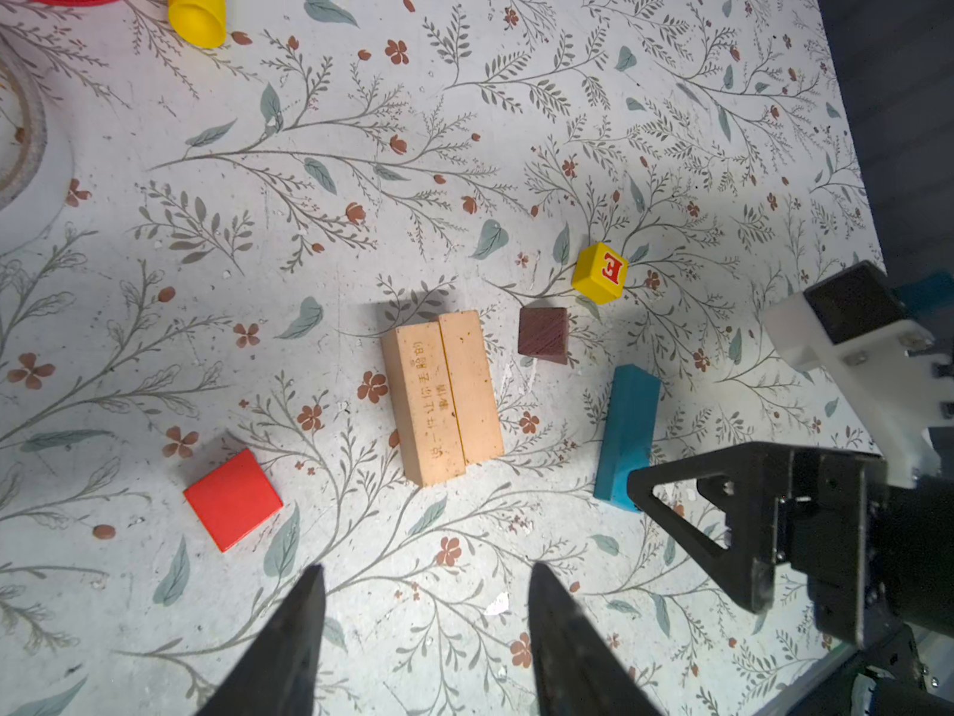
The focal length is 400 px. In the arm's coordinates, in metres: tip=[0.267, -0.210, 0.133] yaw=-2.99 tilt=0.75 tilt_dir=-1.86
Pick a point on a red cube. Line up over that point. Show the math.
Red cube: pixel (232, 498)
Going straight down, the gripper lands at: (331, 512)
Gap right in the image: about -0.047 m
Gap up in the image: about 0.011 m
Image right, in the arm's axes = (cos(yaw), sin(yaw)) = (cos(-2.99), sin(-2.99)) = (-0.989, -0.151)
Image up, in the arm's axes = (-sin(yaw), cos(yaw)) = (0.151, -0.989)
Move = gap right * image right + gap up * image up = -0.047 * (-0.989, -0.151) + 0.011 * (0.151, -0.989) = (0.048, -0.004) m
Goal = tip + move = (0.267, -0.210) + (0.048, -0.004) = (0.315, -0.214) m
Length of the move = sqrt(0.048^2 + (-0.004)^2) = 0.048 m
Lined up before moving (within 0.02 m)? 0.048 >= 0.02, so no
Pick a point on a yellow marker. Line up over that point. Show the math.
Yellow marker: pixel (200, 33)
Going straight down, the gripper lands at: (331, 512)
Gap right in the image: about -0.078 m
Gap up in the image: about 0.222 m
Image right, in the arm's axes = (cos(yaw), sin(yaw)) = (cos(-2.99), sin(-2.99)) = (-0.989, -0.151)
Image up, in the arm's axes = (-sin(yaw), cos(yaw)) = (0.151, -0.989)
Move = gap right * image right + gap up * image up = -0.078 * (-0.989, -0.151) + 0.222 * (0.151, -0.989) = (0.111, -0.208) m
Goal = tip + move = (0.267, -0.210) + (0.111, -0.208) = (0.378, -0.418) m
Length of the move = sqrt(0.111^2 + (-0.208)^2) = 0.236 m
Lined up before moving (within 0.02 m)? 0.236 >= 0.02, so no
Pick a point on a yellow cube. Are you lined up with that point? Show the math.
Yellow cube: pixel (601, 267)
Going straight down, the gripper lands at: (331, 512)
Gap right in the image: about 0.173 m
Gap up in the image: about 0.143 m
Image right, in the arm's axes = (cos(yaw), sin(yaw)) = (cos(-2.99), sin(-2.99)) = (-0.989, -0.151)
Image up, in the arm's axes = (-sin(yaw), cos(yaw)) = (0.151, -0.989)
Move = gap right * image right + gap up * image up = 0.173 * (-0.989, -0.151) + 0.143 * (0.151, -0.989) = (-0.150, -0.168) m
Goal = tip + move = (0.267, -0.210) + (-0.150, -0.168) = (0.117, -0.378) m
Length of the move = sqrt((-0.150)^2 + (-0.168)^2) = 0.225 m
Lined up (within 0.02 m)? 0.225 >= 0.02, so no
